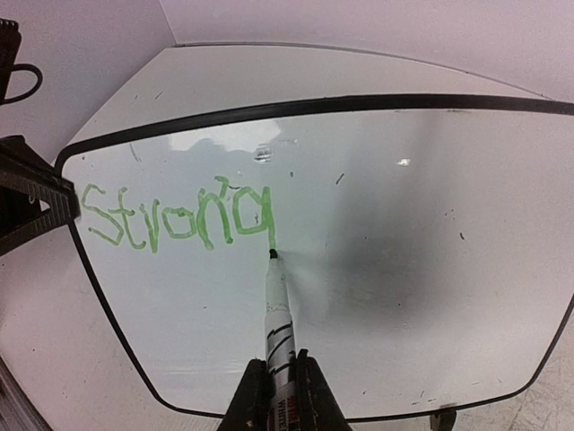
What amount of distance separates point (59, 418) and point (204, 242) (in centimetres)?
31.5

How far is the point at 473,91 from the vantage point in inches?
15.21

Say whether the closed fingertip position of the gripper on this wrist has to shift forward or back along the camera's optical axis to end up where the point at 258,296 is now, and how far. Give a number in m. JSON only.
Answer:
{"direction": "forward", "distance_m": 0.053}

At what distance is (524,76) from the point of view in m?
0.389

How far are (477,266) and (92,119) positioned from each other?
0.679 metres

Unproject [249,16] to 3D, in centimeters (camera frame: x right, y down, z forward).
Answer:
(-6.5, -42.2, 55.6)

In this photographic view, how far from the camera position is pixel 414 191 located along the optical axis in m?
0.118

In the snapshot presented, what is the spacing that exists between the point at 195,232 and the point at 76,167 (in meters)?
0.070

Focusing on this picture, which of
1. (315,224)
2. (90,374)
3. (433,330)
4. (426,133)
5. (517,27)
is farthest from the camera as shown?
(517,27)

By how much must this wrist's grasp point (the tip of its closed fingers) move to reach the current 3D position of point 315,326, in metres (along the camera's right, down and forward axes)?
(0.016, 0.005, 0.058)

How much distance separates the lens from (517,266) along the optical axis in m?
0.126

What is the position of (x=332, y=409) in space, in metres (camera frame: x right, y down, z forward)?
(0.013, 0.046, 0.064)

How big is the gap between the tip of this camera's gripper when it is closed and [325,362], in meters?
0.081

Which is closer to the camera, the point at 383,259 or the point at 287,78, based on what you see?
the point at 383,259

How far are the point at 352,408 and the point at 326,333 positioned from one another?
8.1cm

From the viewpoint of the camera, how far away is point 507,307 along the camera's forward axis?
0.137 meters

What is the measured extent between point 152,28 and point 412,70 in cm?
60.3

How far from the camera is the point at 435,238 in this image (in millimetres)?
126

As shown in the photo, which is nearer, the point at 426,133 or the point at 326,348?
the point at 426,133

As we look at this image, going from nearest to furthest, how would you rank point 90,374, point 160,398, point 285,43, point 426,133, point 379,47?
point 426,133, point 160,398, point 90,374, point 379,47, point 285,43

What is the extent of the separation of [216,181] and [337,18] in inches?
20.65

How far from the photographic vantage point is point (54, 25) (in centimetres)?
40.2

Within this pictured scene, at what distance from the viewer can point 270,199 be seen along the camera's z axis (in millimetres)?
126

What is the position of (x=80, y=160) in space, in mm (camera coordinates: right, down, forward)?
(-98, -28, 128)

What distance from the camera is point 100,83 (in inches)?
21.69

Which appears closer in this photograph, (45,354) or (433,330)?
(433,330)

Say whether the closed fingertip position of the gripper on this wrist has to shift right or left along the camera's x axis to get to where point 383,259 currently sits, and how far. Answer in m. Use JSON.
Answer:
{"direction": "right", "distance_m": 0.044}
